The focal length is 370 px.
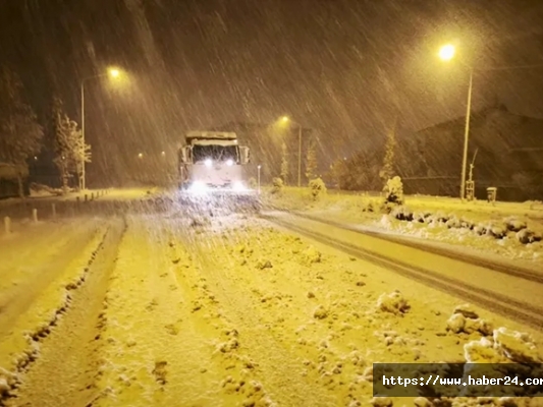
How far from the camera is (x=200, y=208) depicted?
2082 centimetres

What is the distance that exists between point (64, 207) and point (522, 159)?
41.3m

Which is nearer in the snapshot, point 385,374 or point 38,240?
point 385,374

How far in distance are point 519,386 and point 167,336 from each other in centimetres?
447

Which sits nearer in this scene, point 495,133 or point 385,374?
point 385,374

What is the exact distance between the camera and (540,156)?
3570 centimetres

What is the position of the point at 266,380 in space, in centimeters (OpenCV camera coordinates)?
(-6, 204, 429)

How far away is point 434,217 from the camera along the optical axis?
45.9 feet

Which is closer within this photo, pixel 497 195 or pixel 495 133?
pixel 497 195

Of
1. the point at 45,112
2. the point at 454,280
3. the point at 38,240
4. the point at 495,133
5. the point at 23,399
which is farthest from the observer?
the point at 45,112

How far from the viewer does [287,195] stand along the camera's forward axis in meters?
31.5

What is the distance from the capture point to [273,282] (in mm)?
7776

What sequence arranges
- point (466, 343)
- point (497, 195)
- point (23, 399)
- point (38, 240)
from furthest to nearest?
point (497, 195)
point (38, 240)
point (466, 343)
point (23, 399)

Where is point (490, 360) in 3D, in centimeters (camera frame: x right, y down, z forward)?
(262, 188, 436)

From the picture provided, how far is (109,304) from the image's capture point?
667 centimetres

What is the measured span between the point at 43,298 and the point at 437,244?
10384 mm

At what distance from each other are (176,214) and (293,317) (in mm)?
14409

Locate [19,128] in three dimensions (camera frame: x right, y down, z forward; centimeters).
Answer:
(-2991, -891, 4520)

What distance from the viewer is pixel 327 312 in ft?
19.7

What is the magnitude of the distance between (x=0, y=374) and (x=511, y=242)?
12.0 m

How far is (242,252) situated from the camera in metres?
10.1

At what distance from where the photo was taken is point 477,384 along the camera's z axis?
13.1 feet

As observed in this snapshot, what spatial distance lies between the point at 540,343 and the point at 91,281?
8239mm
